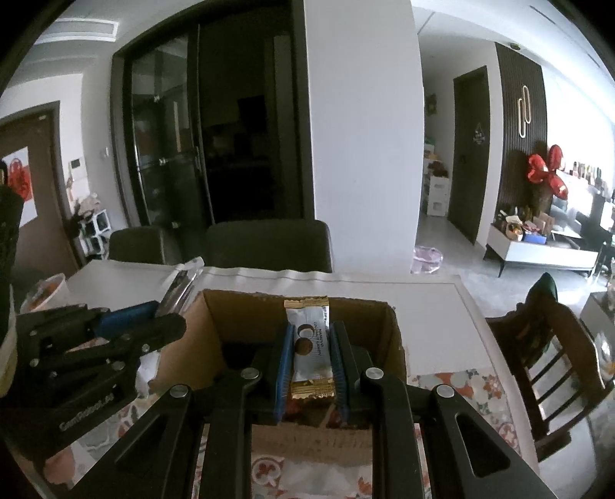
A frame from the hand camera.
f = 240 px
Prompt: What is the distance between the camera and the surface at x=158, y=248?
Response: 69.1 cm

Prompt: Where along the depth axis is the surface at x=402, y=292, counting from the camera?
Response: 50.1 cm

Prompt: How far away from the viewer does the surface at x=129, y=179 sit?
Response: 141.6 cm

